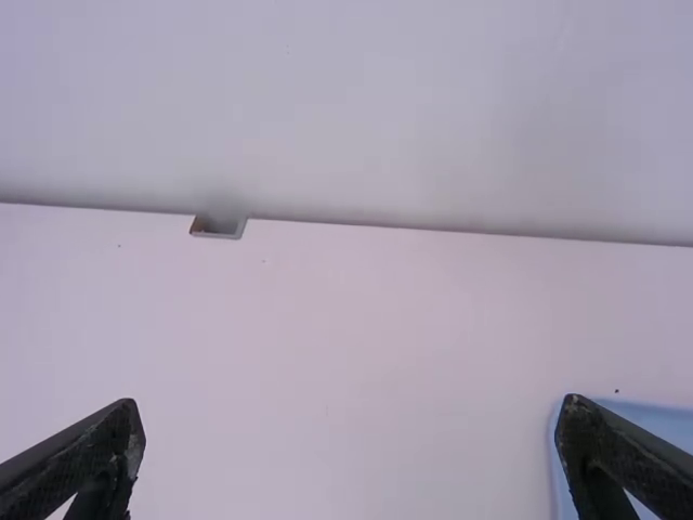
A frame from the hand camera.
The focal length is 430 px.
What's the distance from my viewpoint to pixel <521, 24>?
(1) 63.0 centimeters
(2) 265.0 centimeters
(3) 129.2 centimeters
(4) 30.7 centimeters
4
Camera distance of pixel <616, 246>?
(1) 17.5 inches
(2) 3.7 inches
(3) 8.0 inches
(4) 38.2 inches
1
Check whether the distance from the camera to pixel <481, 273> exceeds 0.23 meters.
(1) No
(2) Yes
2
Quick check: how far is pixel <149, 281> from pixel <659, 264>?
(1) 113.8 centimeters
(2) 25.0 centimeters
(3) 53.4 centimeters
3
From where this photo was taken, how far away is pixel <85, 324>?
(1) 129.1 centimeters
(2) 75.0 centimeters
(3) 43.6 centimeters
3
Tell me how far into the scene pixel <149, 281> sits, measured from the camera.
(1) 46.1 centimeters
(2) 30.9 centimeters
1
